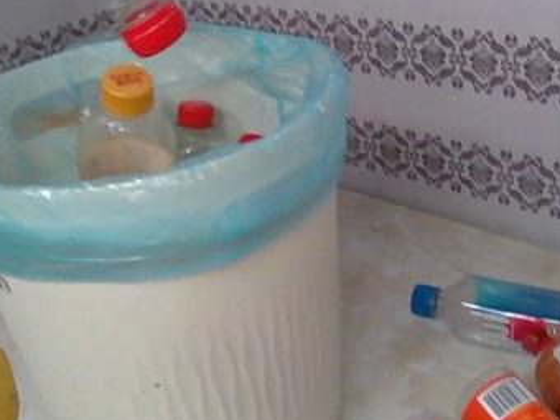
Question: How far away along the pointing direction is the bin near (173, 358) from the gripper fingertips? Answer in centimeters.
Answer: 20.9 cm

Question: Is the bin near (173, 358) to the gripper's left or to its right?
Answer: left

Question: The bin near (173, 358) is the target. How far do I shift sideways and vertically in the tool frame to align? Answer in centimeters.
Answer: 8.9 cm to the left; 20.4 cm down

